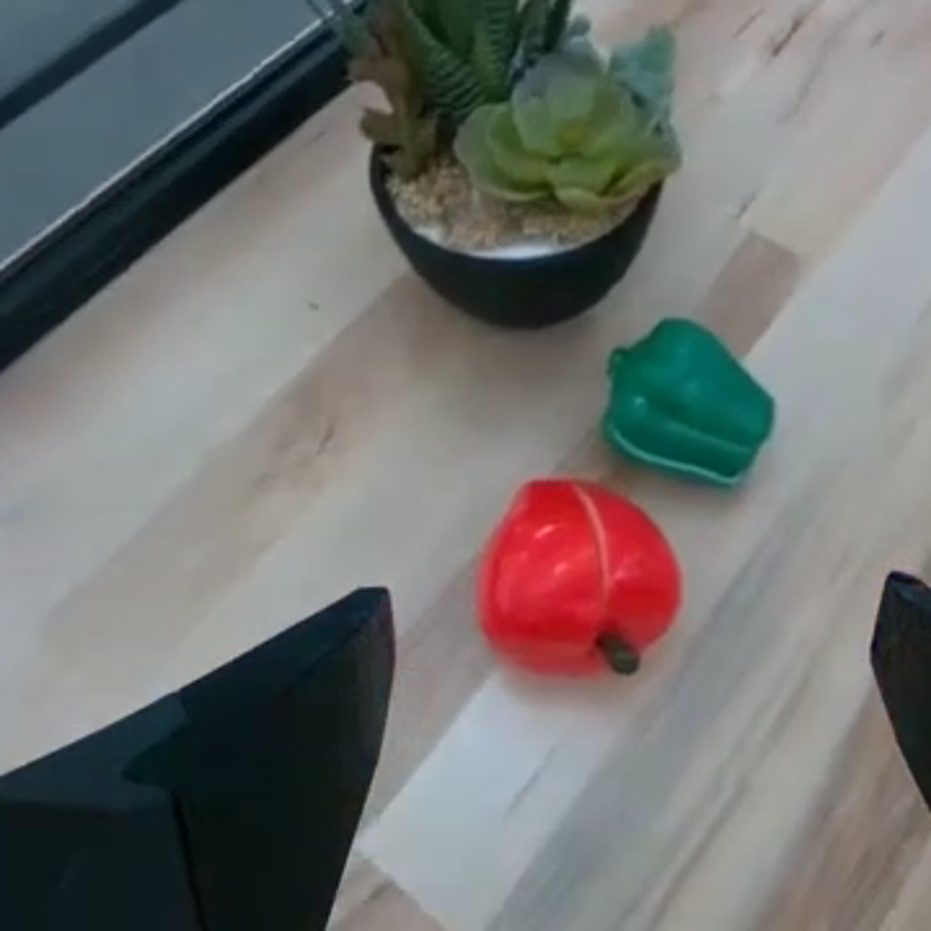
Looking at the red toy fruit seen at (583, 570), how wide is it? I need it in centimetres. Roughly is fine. 6cm
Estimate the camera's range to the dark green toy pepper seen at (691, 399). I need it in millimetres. 264mm
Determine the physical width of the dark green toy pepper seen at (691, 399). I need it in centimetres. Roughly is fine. 6cm
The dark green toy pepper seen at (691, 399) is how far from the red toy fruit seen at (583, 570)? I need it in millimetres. 70mm
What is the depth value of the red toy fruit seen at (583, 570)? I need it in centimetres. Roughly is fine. 23cm
